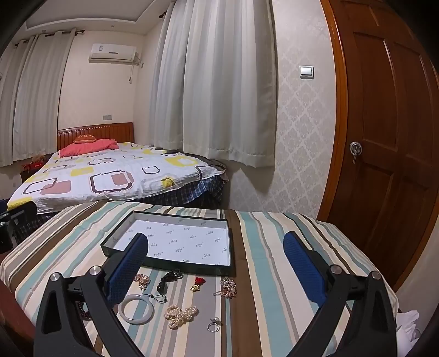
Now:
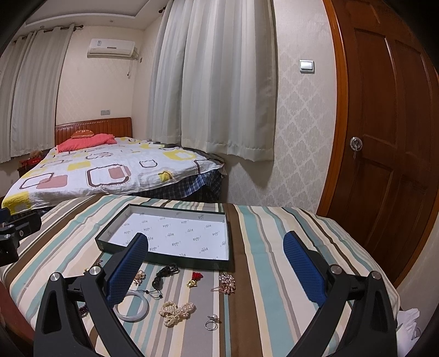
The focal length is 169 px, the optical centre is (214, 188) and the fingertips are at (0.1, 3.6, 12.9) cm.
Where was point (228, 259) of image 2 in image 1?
[229, 265]
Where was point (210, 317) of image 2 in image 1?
[212, 320]
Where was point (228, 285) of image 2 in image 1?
[229, 290]
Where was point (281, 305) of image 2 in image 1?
[280, 309]
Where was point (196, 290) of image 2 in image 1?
[199, 294]
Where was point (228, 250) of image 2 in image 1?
[230, 256]
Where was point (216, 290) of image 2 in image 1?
[218, 295]
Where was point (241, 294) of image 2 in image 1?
[242, 298]
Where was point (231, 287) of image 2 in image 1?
[233, 291]
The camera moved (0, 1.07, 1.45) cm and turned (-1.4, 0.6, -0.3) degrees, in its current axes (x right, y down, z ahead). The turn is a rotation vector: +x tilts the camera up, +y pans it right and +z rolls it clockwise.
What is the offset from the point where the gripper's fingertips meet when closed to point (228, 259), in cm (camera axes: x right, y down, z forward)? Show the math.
Same point in image 1: (229, 265)
Lens distortion: small
Corrected for the turn = (229, 265) rotated by (1.4, -0.6, 0.3) degrees = (227, 260)
Disparity in x = 227 − 228 = -1 px, too small to triangulate
Depth ≈ 33.6 cm
Right of the camera ≈ 2.9 cm
Down from the camera ≈ 15.2 cm
From the fingertips = (right, down, depth) − fingertips = (2.9, 15.2, 33.6) − (0.1, 3.6, 12.9) = (2.8, 11.6, 20.7) cm
Is that point where the fingertips would close? no
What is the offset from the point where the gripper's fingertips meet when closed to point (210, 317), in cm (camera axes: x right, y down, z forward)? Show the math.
Same point in image 1: (212, 320)
Lens distortion: too large to triangulate
Depth ≈ 22.6 cm
Right of the camera ≈ -0.7 cm
Down from the camera ≈ 22.3 cm
From the fingertips = (right, down, depth) − fingertips = (-0.7, 22.3, 22.6) − (0.1, 3.6, 12.9) = (-0.8, 18.7, 9.7) cm
Is that point where the fingertips would close? no
